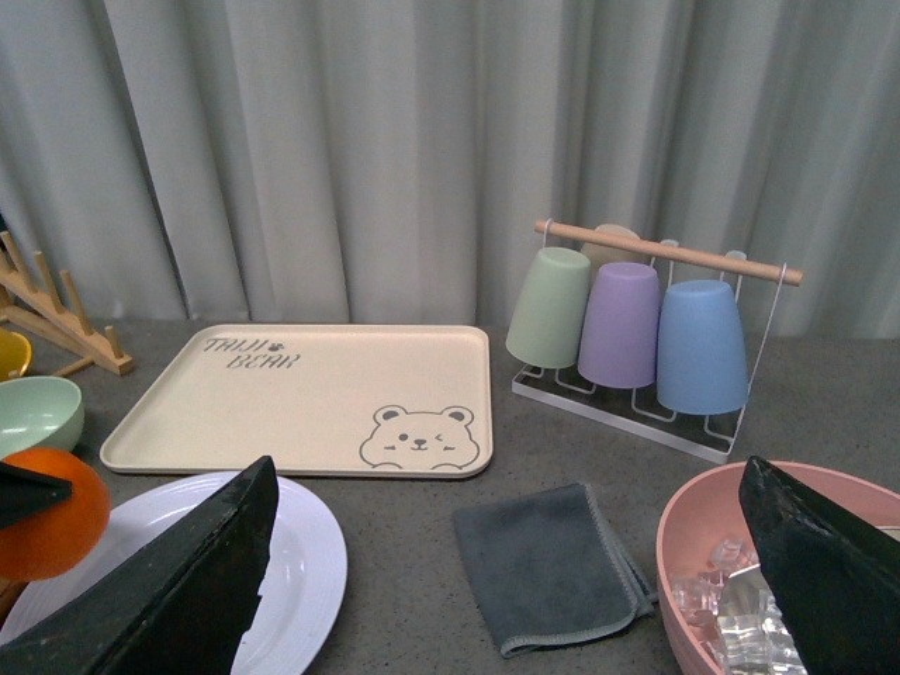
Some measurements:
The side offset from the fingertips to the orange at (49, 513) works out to 10 inches to the left.
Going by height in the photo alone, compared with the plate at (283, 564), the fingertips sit higher.
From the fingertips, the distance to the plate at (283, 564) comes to 15 inches.
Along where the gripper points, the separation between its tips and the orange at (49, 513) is 6 inches.
